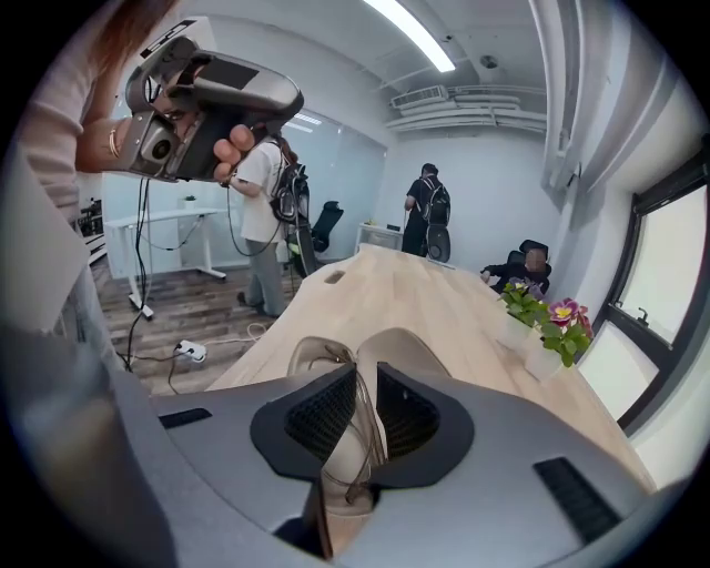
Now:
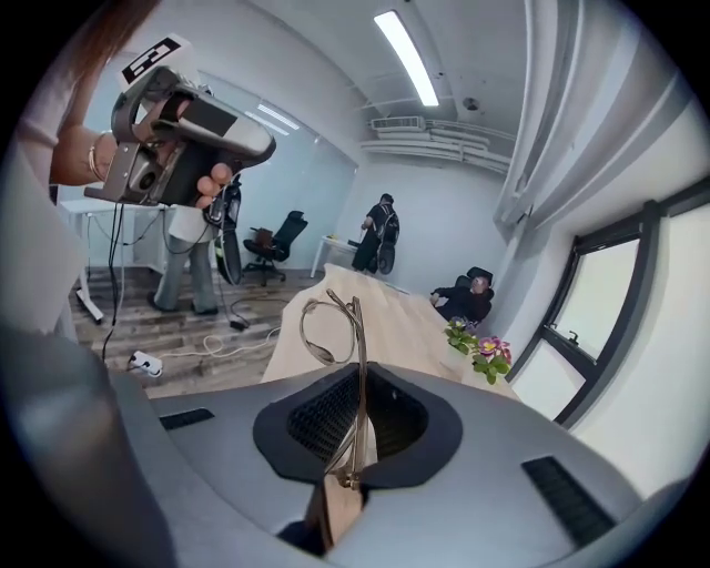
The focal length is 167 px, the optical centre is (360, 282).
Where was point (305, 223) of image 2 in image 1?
[341, 212]
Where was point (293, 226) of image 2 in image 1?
[329, 216]
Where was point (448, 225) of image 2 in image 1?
[493, 197]
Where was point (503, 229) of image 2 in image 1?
[553, 195]
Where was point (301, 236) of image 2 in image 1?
[338, 225]
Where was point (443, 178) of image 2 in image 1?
[479, 146]
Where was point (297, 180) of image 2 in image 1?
[328, 171]
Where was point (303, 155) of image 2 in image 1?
[329, 147]
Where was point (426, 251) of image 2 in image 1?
[472, 227]
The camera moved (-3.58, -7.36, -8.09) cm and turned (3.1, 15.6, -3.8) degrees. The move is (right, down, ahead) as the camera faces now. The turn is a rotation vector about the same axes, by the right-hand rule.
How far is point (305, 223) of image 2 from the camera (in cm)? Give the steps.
Same point in image 1: (341, 212)
Lens distortion: small
With the camera's turn undone = (341, 212) rotated by (-3.1, -15.6, 3.8) degrees = (298, 215)
Shift in y = 215 - 223 = -8 px, too small to triangulate
Depth by eye ≈ 232.9 cm
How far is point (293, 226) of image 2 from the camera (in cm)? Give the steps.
Same point in image 1: (329, 216)
Lens distortion: small
With the camera's turn undone = (329, 216) rotated by (-3.1, -15.6, 3.8) degrees = (284, 217)
Shift in x = 284 - 293 = -9 px, too small to triangulate
Depth by eye ≈ 234.8 cm
